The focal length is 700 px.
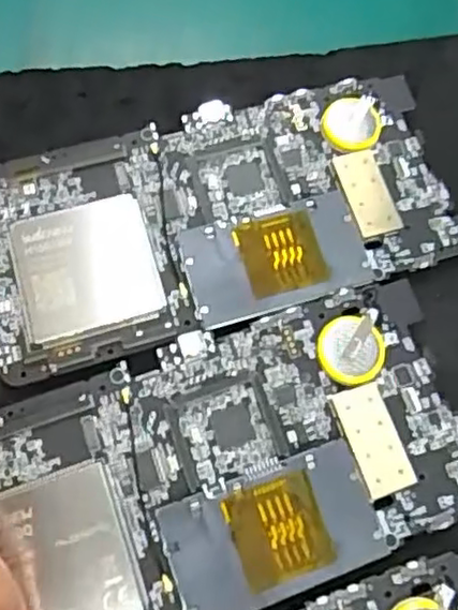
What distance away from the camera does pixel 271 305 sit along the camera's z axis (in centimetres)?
21.7

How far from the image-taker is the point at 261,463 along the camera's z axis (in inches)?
8.13

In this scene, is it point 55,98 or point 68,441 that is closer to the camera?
point 68,441

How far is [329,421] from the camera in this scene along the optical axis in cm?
21.2

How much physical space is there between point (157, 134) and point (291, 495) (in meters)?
0.122

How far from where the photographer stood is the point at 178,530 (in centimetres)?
19.8

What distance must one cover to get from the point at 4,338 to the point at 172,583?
8.4cm

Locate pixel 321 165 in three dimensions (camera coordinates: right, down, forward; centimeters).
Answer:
(3.1, -4.7, 23.4)

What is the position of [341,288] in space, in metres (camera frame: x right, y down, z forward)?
(0.035, -0.005, 0.221)

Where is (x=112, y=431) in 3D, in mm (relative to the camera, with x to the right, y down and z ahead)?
(-34, 36, 206)

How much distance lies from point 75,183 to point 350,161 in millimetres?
92

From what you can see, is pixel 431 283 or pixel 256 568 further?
pixel 431 283

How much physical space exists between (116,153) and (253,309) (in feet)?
0.229

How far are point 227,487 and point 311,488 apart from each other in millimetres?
23

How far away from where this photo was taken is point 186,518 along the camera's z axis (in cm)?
19.9

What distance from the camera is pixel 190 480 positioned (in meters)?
0.204

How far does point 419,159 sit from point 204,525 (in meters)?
0.137

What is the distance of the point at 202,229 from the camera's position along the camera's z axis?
221 millimetres

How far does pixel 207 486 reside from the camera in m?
0.204

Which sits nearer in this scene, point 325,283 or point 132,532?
point 132,532

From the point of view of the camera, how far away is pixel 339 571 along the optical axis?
19.9 cm
